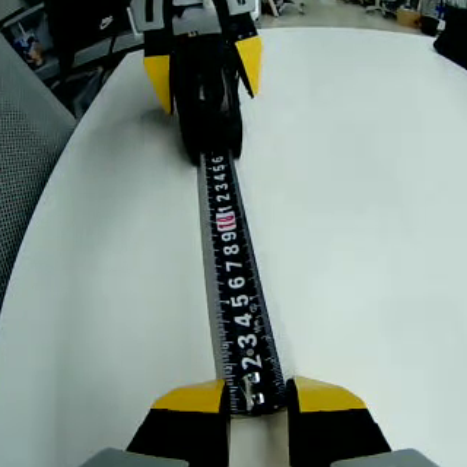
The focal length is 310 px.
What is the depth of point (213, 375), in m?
0.129
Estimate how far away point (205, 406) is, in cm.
8.2
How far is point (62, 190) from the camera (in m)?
0.225
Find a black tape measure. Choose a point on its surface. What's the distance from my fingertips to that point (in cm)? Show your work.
Where the fingertips would meet: pixel (260, 378), depth: about 12.5 cm
Black tape measure: pixel (253, 372), depth: about 12.2 cm
Forward = object depth - fingertip depth = 12.2 - 12.5 = -0.3 cm
Right of the fingertips: about -0.3 cm
Down from the fingertips: about -0.5 cm
Straight-line distance = sqrt(forward^2 + right^2 + down^2) = sqrt((-0.3)^2 + (-0.3)^2 + (-0.5)^2) = 0.7 cm
